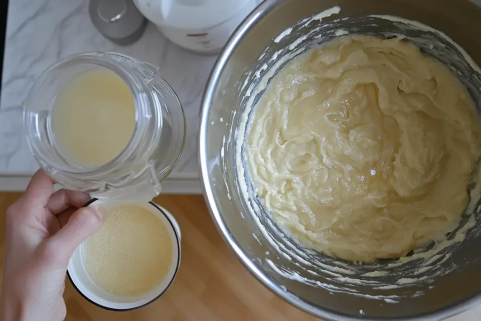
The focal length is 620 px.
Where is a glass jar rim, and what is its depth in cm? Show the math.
Pixel: (134, 88)
Opposite edges: (68, 174), (119, 53)
Size in pixels = sqrt((119 - 68)**2 + (174 - 53)**2) = 131 px
Real size ~ 8.7 cm
Distance = focal length * real size / size in pixels = 620 * 8.7 / 131 = 41.2 cm
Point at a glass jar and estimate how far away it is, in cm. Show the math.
Pixel: (142, 144)
Opposite edges: (25, 101), (181, 152)
Size in pixels = sqrt((181 - 25)**2 + (152 - 101)**2) = 164 px
Real size ~ 11.3 cm
Distance = focal length * real size / size in pixels = 620 * 11.3 / 164 = 42.7 cm
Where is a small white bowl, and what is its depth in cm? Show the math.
Pixel: (118, 301)
Opposite edges: (86, 299), (176, 222)
Size in pixels = sqrt((176 - 86)**2 + (299 - 222)**2) = 118 px
Real size ~ 10.0 cm
Distance = focal length * real size / size in pixels = 620 * 10.0 / 118 = 52.5 cm
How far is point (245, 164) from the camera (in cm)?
50.5
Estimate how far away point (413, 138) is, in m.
0.51
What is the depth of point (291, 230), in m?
0.51
